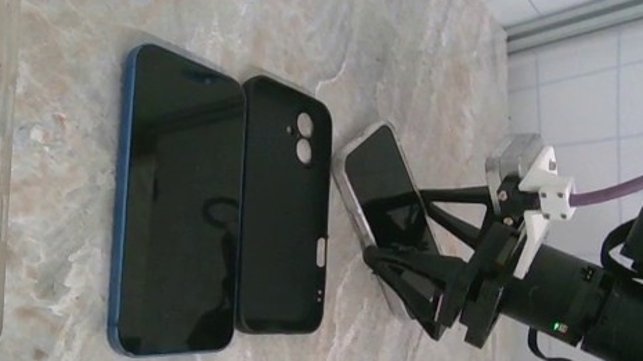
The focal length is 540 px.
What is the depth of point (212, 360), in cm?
28.7
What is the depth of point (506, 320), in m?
0.646
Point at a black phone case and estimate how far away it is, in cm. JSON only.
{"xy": [284, 206], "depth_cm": 33.2}
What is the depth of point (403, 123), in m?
0.465
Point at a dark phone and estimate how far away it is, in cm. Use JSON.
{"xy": [180, 158], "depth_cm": 26.5}
